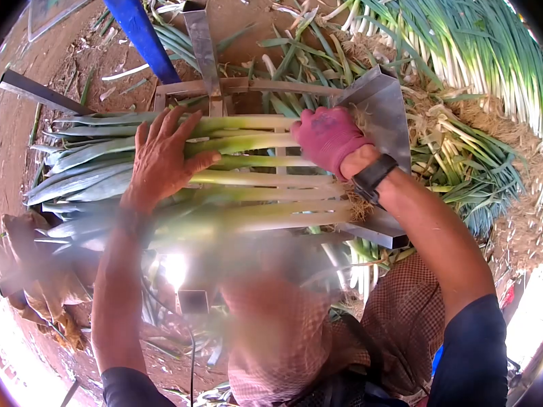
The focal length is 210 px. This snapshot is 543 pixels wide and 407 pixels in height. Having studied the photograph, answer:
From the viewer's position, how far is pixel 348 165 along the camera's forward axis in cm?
25.4

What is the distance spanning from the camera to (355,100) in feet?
1.167

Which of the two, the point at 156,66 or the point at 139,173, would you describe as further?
the point at 156,66

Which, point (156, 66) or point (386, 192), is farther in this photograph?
point (156, 66)

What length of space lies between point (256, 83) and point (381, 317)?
59.6 cm

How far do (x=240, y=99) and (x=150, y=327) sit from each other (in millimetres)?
958

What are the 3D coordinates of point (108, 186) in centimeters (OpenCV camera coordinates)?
(-27.2, -3.0, 26.7)

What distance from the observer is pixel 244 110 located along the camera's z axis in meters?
0.655

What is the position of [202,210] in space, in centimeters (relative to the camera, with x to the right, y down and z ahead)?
(-11.7, 1.2, 33.7)

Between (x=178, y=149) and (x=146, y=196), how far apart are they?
0.263ft

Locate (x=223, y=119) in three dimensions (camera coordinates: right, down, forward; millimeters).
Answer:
(-87, -154, 353)

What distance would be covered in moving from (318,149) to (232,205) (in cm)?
16.9

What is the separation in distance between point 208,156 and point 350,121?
0.210 m

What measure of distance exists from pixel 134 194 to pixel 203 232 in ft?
0.487

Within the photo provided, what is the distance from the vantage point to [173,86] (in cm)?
33.5

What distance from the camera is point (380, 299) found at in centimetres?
44.3

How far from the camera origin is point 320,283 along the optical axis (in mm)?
692

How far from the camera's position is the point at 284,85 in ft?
1.240

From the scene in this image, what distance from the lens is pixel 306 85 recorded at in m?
0.385

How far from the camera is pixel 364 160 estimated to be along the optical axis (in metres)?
0.239
